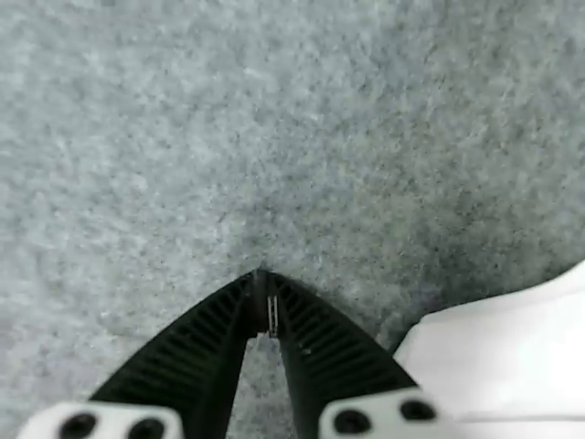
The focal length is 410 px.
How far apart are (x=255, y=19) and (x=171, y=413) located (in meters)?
0.090

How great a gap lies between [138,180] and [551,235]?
4.72 inches

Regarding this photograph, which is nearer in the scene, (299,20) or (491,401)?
(299,20)

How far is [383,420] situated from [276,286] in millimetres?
52

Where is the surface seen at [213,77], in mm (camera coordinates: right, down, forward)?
(-18, -35, 107)

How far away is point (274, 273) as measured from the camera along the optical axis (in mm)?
122

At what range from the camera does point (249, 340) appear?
0.415ft

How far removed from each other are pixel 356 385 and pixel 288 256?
0.045 m

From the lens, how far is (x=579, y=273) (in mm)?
123

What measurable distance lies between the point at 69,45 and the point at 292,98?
5.7 centimetres

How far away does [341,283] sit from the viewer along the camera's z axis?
0.124m

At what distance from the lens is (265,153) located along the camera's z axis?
0.368 ft

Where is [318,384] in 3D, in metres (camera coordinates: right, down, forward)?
(0.007, 0.034, 0.084)

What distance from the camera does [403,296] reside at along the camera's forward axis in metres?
0.126

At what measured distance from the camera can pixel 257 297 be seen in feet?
0.390

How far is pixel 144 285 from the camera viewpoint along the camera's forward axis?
0.396 feet

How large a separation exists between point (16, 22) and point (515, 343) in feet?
0.530

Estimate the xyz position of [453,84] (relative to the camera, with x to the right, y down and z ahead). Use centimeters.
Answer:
(4.5, -3.4, 10.9)

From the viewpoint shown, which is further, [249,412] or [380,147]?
[249,412]

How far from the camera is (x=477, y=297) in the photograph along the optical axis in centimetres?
12.7

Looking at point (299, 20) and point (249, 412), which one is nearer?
point (299, 20)
